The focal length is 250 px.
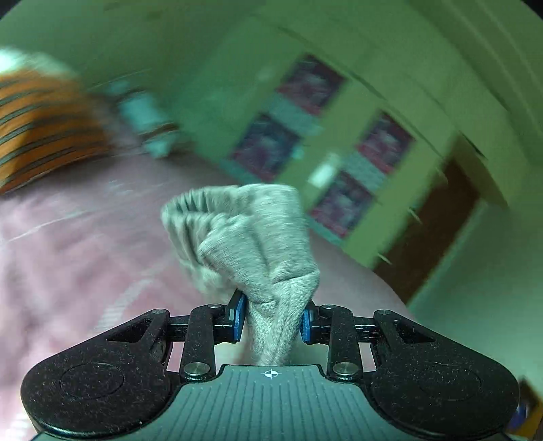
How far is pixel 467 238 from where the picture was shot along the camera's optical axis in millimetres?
2400

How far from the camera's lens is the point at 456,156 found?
84.97 inches

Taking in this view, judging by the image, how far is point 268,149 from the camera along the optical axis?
1.717 metres

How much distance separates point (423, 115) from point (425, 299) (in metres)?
2.013

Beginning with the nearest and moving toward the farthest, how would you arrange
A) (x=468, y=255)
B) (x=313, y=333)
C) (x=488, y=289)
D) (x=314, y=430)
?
(x=314, y=430) < (x=313, y=333) < (x=488, y=289) < (x=468, y=255)

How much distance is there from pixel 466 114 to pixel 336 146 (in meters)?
1.416

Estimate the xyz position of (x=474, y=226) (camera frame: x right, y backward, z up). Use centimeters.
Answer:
(241.1, -235.5, 17.8)

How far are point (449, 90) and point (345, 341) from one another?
2.556 metres

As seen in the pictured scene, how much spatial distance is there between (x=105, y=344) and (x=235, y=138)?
1794mm

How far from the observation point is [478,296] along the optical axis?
1909 mm

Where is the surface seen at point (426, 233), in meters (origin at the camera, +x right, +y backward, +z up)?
(1.658, -2.425, 0.080)

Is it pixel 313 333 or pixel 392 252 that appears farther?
pixel 392 252

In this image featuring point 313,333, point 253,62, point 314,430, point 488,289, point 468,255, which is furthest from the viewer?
point 468,255

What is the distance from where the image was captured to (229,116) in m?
1.626

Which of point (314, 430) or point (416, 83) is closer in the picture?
point (314, 430)

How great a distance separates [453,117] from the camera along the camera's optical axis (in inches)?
65.40

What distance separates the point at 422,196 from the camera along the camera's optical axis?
2295 mm

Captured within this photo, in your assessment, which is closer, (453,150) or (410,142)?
(410,142)

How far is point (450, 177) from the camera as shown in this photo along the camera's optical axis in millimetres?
2237

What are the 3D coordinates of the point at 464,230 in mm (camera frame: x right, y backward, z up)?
(2275, -2422, 124)

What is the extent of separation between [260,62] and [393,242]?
2.075m

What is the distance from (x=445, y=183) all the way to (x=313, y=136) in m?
1.670

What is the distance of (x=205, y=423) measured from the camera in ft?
0.145
